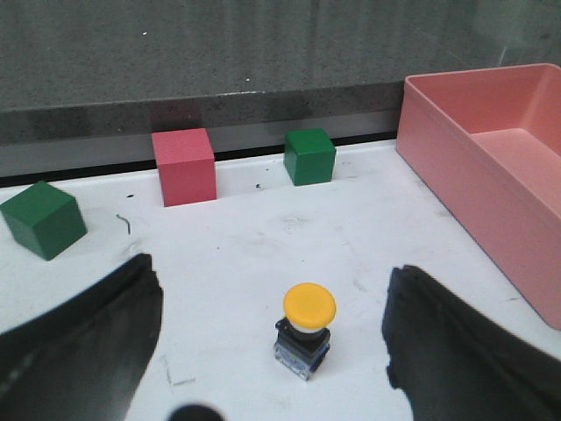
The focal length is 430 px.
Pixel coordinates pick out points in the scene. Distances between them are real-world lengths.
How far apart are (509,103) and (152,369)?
22.34 inches

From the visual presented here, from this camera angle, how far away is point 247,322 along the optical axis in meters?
0.376

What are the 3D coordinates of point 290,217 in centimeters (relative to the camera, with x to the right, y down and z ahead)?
(1.1, 2.9, 47.8)

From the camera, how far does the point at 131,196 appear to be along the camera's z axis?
1.592ft

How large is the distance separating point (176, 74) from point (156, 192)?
14.2cm

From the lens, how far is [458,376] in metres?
0.082

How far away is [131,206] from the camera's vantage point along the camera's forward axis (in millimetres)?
473

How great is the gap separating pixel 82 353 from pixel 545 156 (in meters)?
0.657

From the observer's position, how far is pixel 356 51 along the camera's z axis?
60.2cm

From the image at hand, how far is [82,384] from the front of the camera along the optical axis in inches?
3.00

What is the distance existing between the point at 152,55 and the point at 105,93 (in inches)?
4.21

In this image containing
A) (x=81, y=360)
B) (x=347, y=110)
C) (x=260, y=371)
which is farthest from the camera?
(x=347, y=110)

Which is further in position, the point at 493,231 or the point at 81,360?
the point at 493,231

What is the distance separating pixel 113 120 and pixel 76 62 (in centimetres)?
11.1

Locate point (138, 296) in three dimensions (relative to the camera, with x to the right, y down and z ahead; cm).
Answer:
(-3.2, 2.4, 9.6)

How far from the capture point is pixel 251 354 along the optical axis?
1.162ft

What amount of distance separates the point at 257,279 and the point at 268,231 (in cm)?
6.3

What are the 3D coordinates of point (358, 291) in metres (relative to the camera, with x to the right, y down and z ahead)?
(0.074, 0.095, 0.408)

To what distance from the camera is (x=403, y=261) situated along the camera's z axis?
1.438 feet

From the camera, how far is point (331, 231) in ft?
1.527

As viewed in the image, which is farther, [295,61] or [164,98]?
[295,61]

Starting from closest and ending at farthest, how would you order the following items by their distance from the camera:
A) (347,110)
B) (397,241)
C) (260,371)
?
(260,371), (397,241), (347,110)

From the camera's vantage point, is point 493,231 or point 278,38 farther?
point 278,38
